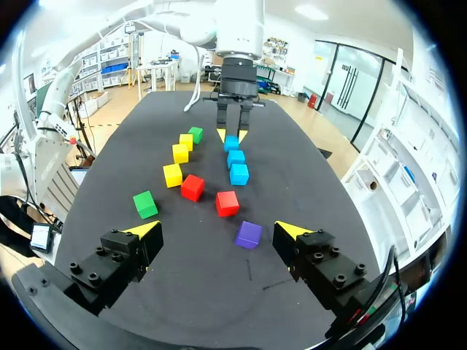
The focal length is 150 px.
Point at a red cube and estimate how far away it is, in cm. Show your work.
Location: (228, 205)
Endpoints: (225, 192), (229, 215)
Apparent span = sqrt((229 - 225)^2 + (215 - 192)^2) = 23 px
Physical span: about 3.8 cm
Distance from the camera = focal length * physical span / apparent span = 150 * 3.8 / 23 = 24.8 cm
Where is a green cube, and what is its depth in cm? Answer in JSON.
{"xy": [147, 208], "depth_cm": 20.6}
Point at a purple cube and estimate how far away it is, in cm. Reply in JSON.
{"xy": [249, 236], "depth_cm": 19.8}
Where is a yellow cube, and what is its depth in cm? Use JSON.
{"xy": [172, 171], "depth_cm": 26.5}
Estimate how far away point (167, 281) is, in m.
0.158
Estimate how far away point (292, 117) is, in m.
2.816
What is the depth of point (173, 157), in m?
0.335
